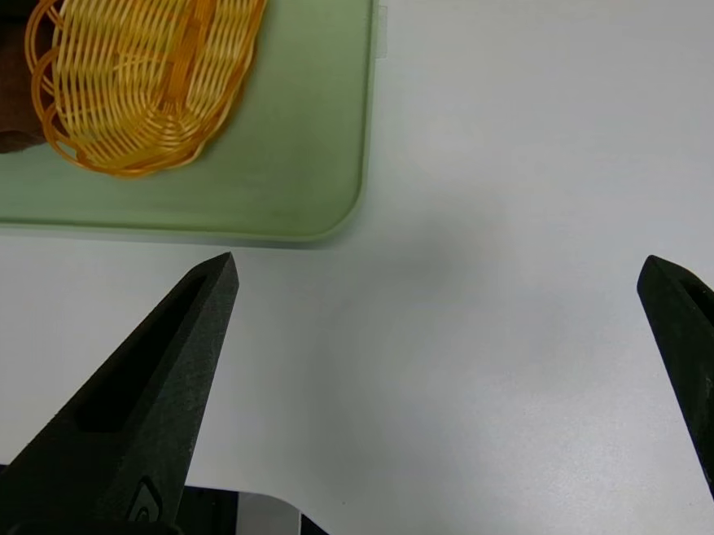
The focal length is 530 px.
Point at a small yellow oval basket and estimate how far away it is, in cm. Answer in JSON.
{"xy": [142, 67], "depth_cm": 30.1}
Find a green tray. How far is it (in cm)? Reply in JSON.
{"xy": [272, 186], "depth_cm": 30.7}
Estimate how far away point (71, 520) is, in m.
0.060
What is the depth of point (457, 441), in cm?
29.0
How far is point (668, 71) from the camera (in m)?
0.284
